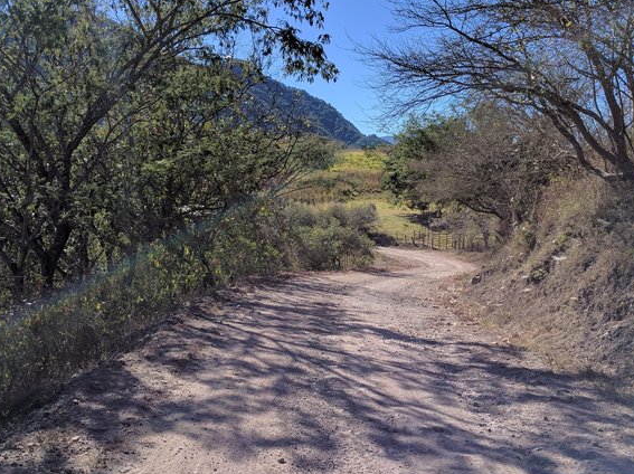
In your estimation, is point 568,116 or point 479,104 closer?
point 568,116

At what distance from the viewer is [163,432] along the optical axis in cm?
476

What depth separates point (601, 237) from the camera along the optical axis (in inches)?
353

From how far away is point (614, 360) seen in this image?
21.2 feet

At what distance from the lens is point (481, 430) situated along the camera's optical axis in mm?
4948

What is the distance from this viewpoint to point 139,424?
4.90 metres

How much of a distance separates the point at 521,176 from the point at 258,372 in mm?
11783

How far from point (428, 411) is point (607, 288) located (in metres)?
3.86

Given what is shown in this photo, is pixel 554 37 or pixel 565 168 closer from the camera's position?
pixel 554 37

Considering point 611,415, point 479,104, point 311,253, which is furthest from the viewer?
point 311,253

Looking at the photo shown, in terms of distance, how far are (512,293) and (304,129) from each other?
271 inches

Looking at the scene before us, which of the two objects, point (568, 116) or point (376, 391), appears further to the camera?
point (568, 116)

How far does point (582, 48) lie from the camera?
683 centimetres

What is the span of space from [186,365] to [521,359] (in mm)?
4064

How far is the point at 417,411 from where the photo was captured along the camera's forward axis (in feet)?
17.6

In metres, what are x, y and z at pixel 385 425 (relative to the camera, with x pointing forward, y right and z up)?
(5.03, 0.59, -1.62)

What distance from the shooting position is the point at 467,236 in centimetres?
3908

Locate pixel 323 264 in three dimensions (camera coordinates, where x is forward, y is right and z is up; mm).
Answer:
(23780, 276, -1113)

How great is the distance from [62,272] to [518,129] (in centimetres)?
1204

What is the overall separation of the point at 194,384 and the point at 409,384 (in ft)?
7.43

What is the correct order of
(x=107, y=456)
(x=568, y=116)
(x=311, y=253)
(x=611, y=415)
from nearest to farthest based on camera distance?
(x=107, y=456) → (x=611, y=415) → (x=568, y=116) → (x=311, y=253)

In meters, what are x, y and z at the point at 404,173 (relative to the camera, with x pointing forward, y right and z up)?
(44.85, 6.64, 4.79)

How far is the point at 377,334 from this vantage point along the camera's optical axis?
8.87 metres
